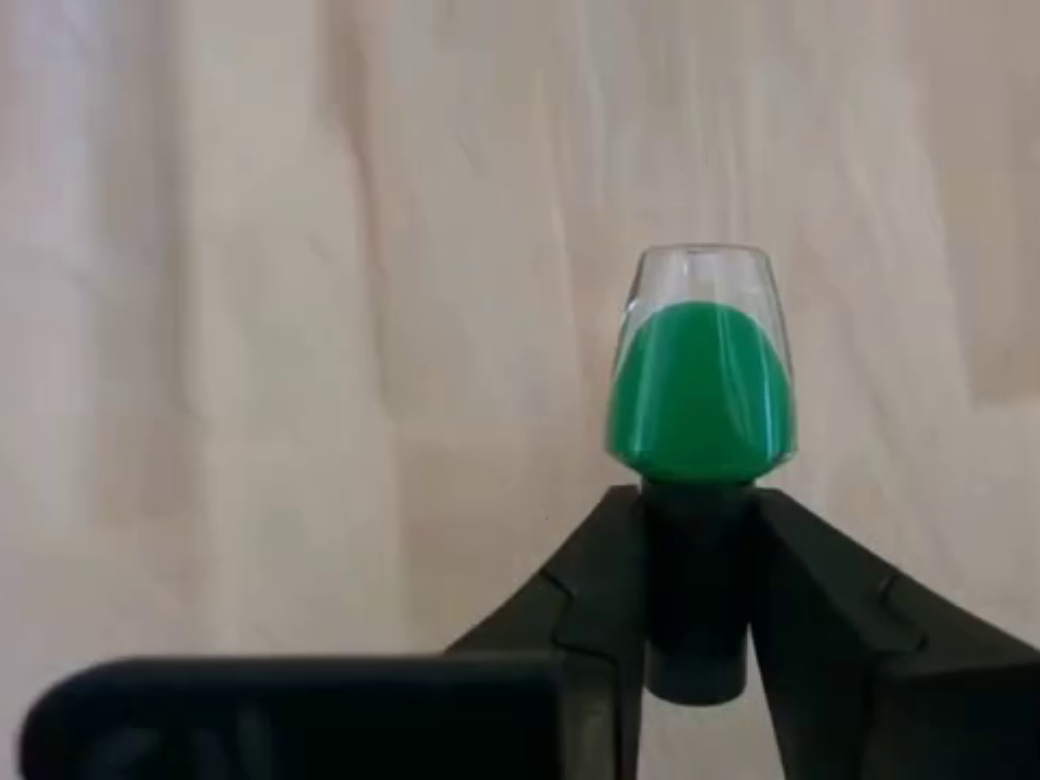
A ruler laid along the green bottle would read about 32 millimeters.
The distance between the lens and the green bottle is 88 millimeters.
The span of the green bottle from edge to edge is 22 millimeters.
